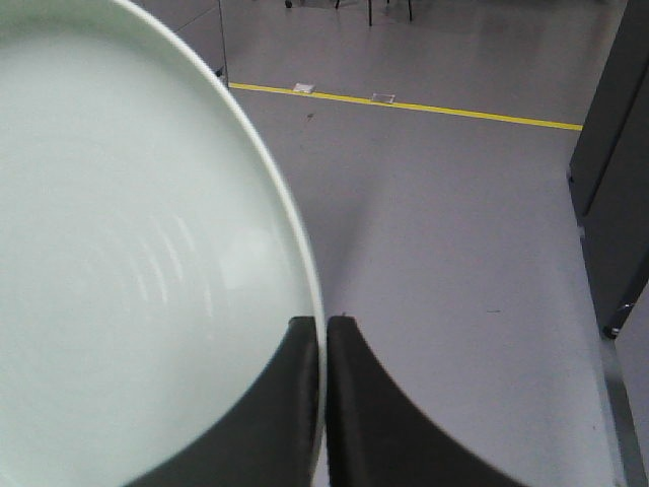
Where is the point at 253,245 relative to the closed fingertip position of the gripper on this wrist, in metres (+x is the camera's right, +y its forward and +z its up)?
(-0.019, 0.018, 0.025)

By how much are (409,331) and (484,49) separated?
253.2cm

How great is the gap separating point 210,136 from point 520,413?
1.30m

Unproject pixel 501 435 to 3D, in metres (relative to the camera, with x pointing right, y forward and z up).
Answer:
(0.418, 1.189, -0.491)

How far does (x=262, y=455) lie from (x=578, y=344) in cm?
154.9

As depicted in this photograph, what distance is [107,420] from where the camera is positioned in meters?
0.15

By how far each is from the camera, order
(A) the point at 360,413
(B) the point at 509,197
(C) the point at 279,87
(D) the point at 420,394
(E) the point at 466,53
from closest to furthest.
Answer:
(A) the point at 360,413
(D) the point at 420,394
(B) the point at 509,197
(C) the point at 279,87
(E) the point at 466,53

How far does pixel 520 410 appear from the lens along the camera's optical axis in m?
1.24

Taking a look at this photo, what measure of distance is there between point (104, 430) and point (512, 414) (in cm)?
126.7

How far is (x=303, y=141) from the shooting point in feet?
7.62

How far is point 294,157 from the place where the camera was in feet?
7.24

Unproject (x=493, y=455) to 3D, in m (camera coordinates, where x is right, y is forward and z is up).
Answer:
(0.388, 1.155, -0.521)

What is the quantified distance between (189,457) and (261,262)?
2.86 inches

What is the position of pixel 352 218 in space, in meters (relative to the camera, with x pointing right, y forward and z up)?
(0.108, 1.857, 0.031)

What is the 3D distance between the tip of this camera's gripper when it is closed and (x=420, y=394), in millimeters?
1246

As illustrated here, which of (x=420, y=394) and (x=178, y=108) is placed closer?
(x=178, y=108)

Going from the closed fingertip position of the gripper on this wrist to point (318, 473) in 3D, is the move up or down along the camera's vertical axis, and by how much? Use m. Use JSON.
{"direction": "down", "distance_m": 0.513}

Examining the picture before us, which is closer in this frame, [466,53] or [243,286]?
[243,286]

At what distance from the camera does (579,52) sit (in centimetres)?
329.5

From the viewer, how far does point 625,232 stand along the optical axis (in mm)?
1367

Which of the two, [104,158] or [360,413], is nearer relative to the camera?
[360,413]

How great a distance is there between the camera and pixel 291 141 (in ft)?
7.62

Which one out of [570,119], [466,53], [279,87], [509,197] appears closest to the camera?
[509,197]

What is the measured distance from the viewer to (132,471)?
15.0cm

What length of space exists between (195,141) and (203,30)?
4.819 ft

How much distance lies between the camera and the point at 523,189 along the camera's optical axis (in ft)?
6.60

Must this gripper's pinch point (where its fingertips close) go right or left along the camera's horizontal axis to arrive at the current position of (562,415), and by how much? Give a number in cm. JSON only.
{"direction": "right", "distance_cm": 58.2}
